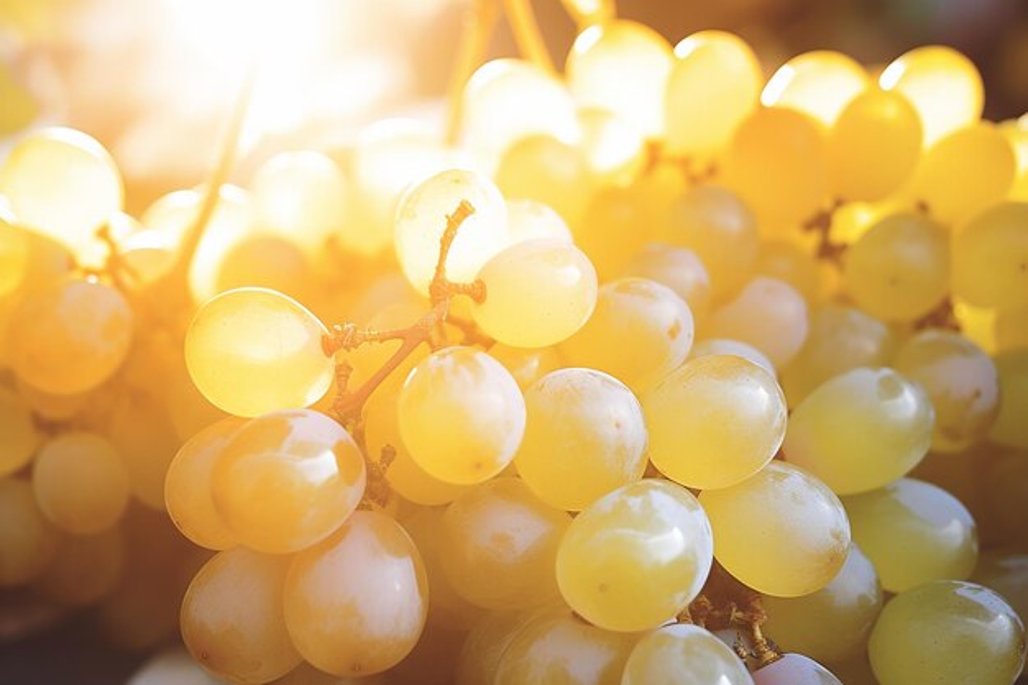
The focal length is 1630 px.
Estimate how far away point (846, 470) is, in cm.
23.9
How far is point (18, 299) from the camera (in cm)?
26.4
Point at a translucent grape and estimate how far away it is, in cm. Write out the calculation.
Location: (636, 556)
Endpoints: (572, 606), (700, 506)
Size in the image = √((700 - 572)² + (606 - 506)²) = 162 px
True size ≈ 2.1 cm
Depth = focal length × true size / size in the image = 1630 × 2.1 / 162 = 21.1 cm
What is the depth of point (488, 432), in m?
0.21
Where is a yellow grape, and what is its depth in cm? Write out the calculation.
Location: (357, 597)
Endpoints: (329, 671), (388, 516)
Size in the image = √((388 - 329)² + (671 - 516)²) = 166 px
True size ≈ 2.1 cm
Depth = focal length × true size / size in the image = 1630 × 2.1 / 166 = 20.6 cm
